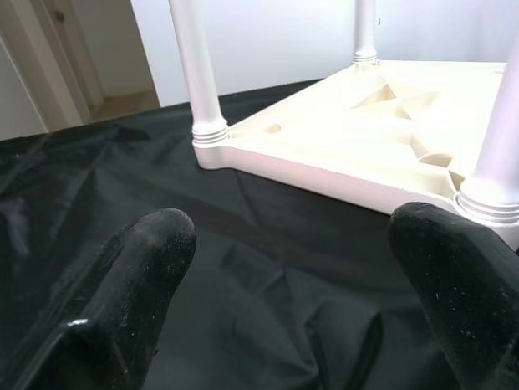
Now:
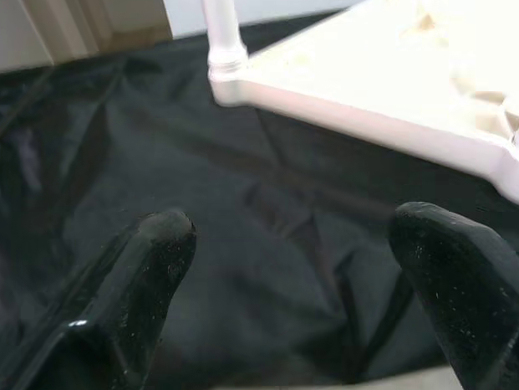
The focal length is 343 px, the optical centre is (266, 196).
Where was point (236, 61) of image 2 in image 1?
[218, 131]
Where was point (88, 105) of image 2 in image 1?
[78, 171]
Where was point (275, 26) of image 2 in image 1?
[253, 97]
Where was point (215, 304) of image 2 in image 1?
[193, 362]
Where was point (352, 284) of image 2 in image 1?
[322, 337]
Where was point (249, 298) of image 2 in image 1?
[226, 355]
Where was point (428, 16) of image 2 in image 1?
[387, 87]
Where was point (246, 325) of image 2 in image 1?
[223, 383]
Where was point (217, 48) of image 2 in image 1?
[200, 120]
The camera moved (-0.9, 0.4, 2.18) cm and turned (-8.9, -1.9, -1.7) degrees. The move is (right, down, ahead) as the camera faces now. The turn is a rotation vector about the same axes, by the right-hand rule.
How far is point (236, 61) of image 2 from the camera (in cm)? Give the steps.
Same point in image 1: (218, 131)
Lens distortion: small
Without the rotation = (218, 131) rotated by (8.9, 1.9, 1.7) degrees = (231, 73)
Disparity in y = 73 − 61 = 12 px
Pixels from centre = 73 − 196 = -123 px
Depth = (focal length × move down − pixels from centre × move ahead) ÷ disparity = (343 × 0.4 − (-123) × 2.18) ÷ 12 = (137.2 − (-268.14)) ÷ 12 = 405.34 ÷ 12 = 33.8 cm
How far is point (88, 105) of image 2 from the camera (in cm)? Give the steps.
Same point in image 1: (78, 171)
Lens distortion: small
Without the rotation = (78, 171) rotated by (8.9, 1.9, 1.7) degrees = (90, 112)
Disparity in y = 112 − 105 = 7 px, too small to triangulate
Depth by eye ≈ 38.4 cm
